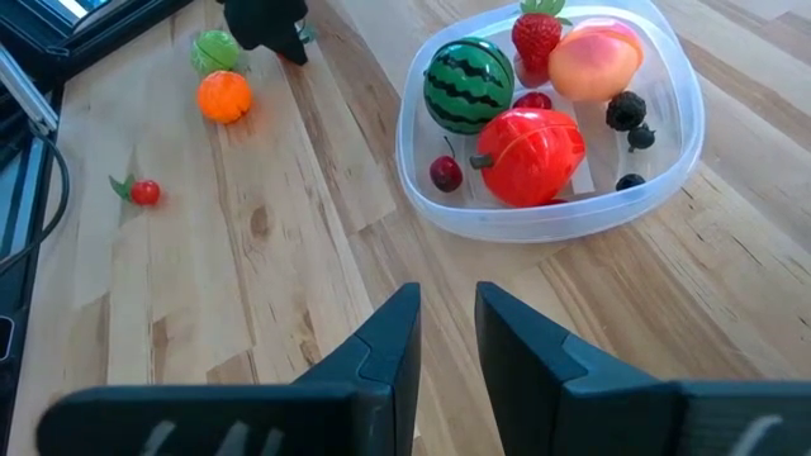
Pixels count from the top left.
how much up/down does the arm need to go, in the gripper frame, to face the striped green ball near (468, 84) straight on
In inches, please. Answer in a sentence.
Aligning the fingers with the striped green ball near (468, 84), as seen in the wrist camera, takes a vertical move of 2.0 inches up.
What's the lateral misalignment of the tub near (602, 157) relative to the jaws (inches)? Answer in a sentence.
The arm's lateral step to align the jaws with the tub is 4.5 inches to the right.
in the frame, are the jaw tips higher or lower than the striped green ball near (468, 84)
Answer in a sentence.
The jaw tips are lower in the frame.
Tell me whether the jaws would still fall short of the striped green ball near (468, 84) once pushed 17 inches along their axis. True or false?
False
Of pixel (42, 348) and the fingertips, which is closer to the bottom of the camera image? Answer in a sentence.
Pixel (42, 348) is closer to the bottom edge than the fingertips.
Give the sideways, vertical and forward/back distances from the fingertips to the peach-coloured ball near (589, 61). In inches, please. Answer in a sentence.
The end effector reaches the peach-coloured ball near (589, 61) with its fingertips after moving 4.0 inches to the right, 2.6 inches up and 7.1 inches forward.
